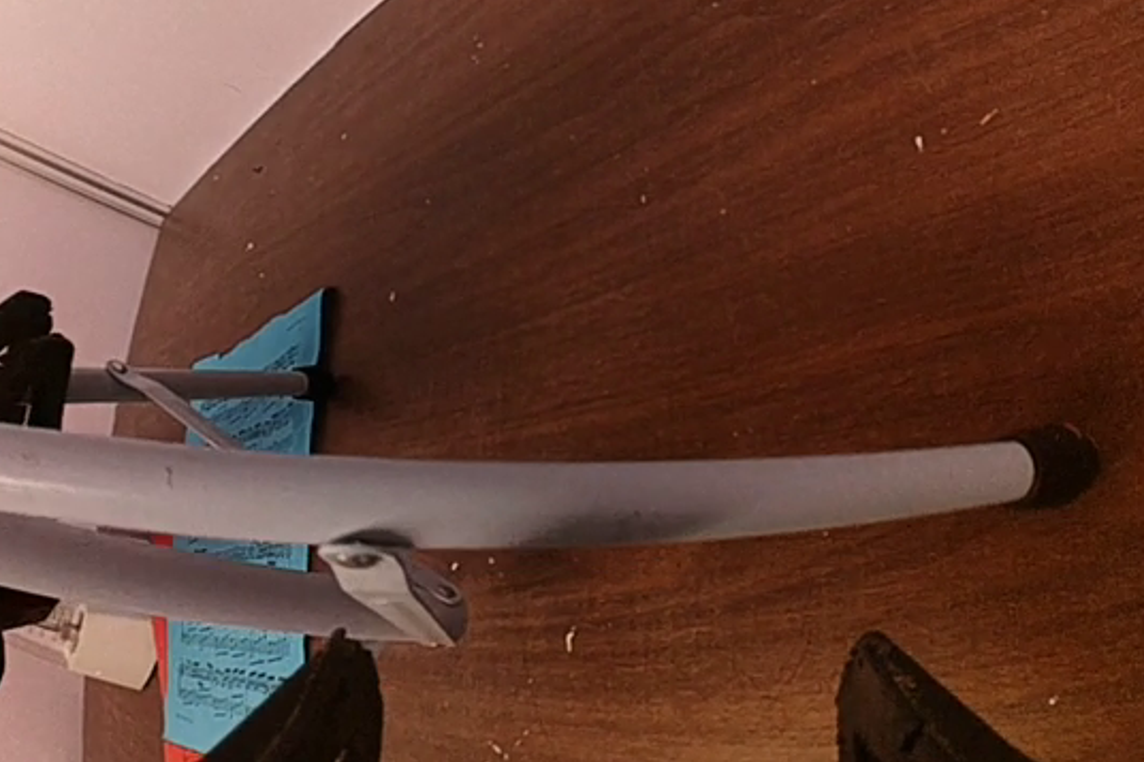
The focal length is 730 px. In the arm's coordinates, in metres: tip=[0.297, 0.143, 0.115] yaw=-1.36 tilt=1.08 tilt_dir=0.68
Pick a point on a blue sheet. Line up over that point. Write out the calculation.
Blue sheet: pixel (225, 669)
Spot straight below the gripper: (868, 647)
Offset right in the image ≈ -0.384 m
Offset up in the image ≈ -0.025 m
Image right, in the arm's axes = (cos(yaw), sin(yaw)) = (cos(-1.36), sin(-1.36)) = (0.209, -0.978)
Image up, in the arm's axes = (-sin(yaw), cos(yaw)) = (0.978, 0.209)
Move = offset right × image right + offset up × image up = -0.384 × (0.209, -0.978) + (-0.025) × (0.978, 0.209) = (-0.105, 0.370) m
Target = tip + move = (0.297, 0.143) + (-0.105, 0.370) = (0.192, 0.513) m
Length of the move = √((-0.105)² + 0.370²) = 0.385 m
Already lined up (within 0.02 m)? 0.385 ≥ 0.02, so no
